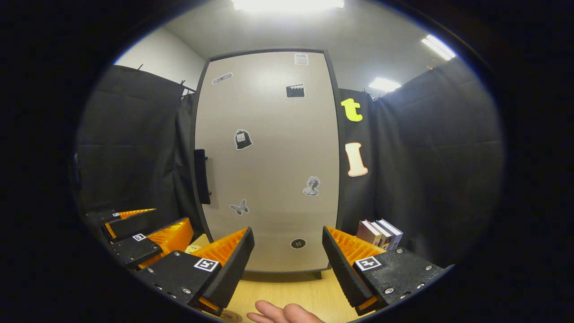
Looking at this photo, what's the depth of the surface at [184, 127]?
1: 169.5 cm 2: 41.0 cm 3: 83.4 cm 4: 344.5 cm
3
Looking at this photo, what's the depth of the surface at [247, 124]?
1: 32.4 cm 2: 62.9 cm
1
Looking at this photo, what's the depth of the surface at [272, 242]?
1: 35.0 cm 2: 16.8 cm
1
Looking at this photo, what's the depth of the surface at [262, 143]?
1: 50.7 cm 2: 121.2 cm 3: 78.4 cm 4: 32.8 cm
4
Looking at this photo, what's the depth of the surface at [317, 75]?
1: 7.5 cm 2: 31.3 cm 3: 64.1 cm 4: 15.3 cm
2
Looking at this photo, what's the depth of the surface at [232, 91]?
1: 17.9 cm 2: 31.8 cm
2
